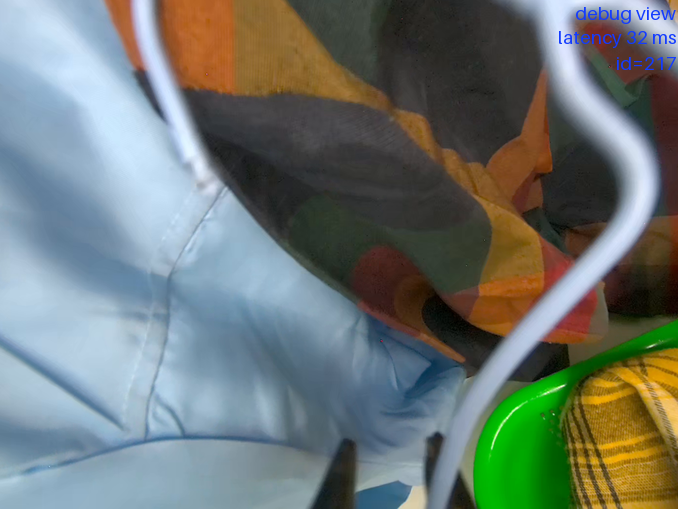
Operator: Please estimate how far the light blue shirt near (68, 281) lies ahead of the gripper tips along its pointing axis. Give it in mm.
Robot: 14
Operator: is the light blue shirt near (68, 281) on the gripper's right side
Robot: nope
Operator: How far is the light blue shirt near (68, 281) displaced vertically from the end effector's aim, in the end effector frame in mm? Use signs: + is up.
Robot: +44
